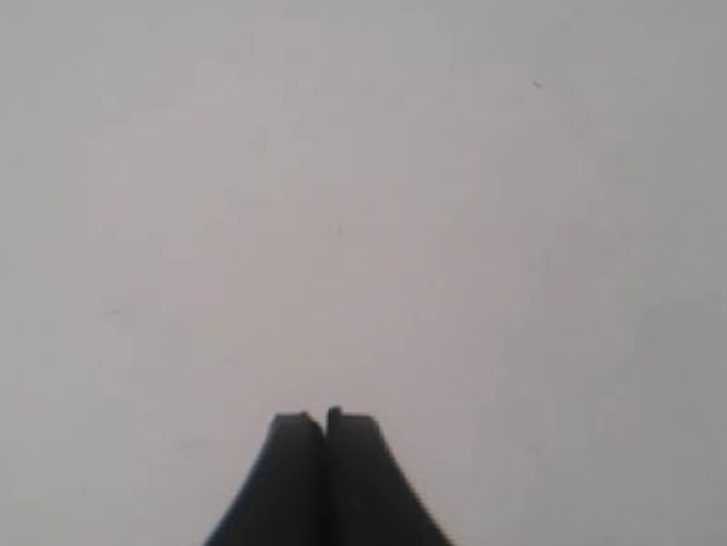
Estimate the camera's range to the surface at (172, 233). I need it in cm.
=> 35 cm
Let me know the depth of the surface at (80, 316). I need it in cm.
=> 32 cm
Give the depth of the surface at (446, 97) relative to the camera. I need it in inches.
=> 16 in
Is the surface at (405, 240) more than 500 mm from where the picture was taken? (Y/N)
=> N
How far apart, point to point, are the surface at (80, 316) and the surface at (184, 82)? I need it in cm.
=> 15 cm
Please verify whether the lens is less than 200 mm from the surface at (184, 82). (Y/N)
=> N
